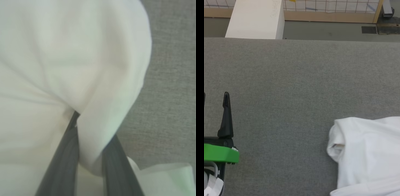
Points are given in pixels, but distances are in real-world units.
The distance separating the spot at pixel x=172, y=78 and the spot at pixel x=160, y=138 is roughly 0.045 m.
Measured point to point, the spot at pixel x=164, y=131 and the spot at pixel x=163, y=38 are 0.067 m apart.
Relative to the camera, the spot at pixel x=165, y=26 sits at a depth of 0.095 m.
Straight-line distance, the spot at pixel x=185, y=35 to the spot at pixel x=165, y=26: 0.015 m.
